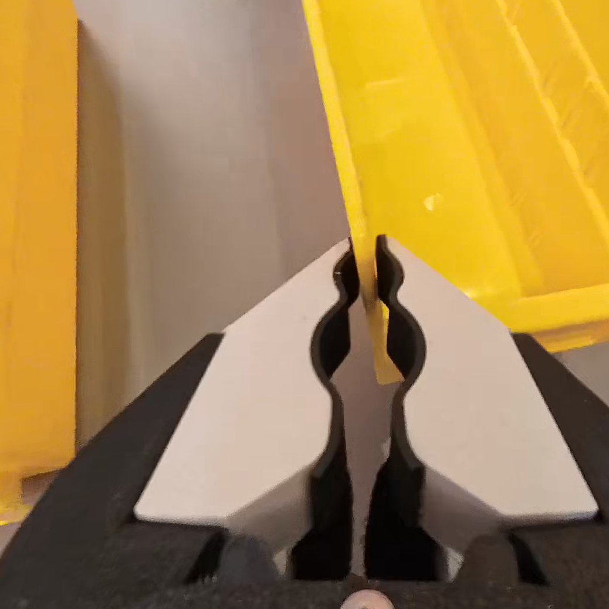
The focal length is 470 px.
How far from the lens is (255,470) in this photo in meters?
0.07

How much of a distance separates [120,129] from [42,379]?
14.7cm

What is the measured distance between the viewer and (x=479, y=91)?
9.05 inches

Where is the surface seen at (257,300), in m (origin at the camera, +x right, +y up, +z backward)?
(-0.019, 0.002, -0.219)

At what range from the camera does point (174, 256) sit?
0.765 feet

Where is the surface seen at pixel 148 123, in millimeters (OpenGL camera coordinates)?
(-80, 98, -268)

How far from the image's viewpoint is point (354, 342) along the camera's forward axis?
20.7 cm

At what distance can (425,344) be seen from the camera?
92 mm

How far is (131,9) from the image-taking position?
30.6 cm

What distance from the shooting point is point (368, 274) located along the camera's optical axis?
12.7 centimetres

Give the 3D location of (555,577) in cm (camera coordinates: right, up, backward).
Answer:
(3.1, -3.3, -5.4)

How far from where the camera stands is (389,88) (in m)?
0.26

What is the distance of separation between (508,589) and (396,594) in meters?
0.01

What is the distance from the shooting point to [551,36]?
6.76 inches
